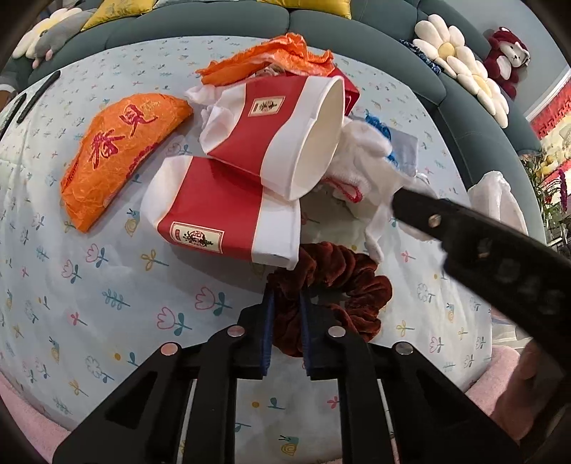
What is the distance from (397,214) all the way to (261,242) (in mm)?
73

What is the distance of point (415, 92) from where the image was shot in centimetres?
63.3

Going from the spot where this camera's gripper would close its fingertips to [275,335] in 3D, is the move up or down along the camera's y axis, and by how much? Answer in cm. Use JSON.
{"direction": "down", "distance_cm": 2.6}

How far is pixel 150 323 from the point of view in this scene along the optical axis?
11.3cm

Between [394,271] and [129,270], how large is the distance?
20.2 cm

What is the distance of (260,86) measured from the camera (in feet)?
0.429

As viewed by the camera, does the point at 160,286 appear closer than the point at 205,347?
No

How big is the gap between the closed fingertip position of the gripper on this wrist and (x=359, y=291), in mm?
47

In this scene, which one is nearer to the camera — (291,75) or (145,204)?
(145,204)

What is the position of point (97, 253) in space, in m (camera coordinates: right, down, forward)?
(-0.139, 0.016, 0.117)

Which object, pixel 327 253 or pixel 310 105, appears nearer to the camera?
pixel 310 105

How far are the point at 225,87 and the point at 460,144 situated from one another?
819mm

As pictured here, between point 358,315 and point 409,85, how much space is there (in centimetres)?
89.8

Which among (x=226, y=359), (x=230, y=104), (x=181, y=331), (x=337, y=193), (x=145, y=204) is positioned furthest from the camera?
(x=337, y=193)

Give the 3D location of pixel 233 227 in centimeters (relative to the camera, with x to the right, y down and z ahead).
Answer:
(-2.5, -0.2, 10.4)

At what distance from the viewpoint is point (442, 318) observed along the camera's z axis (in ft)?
0.524

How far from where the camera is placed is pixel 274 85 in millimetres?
128

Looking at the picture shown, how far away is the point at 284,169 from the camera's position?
0.105 meters

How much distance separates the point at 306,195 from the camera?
171 millimetres

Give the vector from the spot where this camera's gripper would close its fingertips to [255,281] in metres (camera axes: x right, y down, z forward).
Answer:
(-0.020, -0.003, 0.009)

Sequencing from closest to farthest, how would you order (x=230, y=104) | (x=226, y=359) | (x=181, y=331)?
(x=226, y=359) → (x=181, y=331) → (x=230, y=104)

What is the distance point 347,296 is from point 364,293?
17 mm

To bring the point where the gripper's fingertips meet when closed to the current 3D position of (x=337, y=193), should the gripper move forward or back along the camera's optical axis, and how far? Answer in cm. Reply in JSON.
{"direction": "forward", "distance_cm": 3.6}

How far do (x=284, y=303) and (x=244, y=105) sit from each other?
135 millimetres

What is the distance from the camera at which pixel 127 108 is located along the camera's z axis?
0.131 meters

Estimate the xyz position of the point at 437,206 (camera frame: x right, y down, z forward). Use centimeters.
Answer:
(6.9, -1.2, 8.3)

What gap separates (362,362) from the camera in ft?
0.197
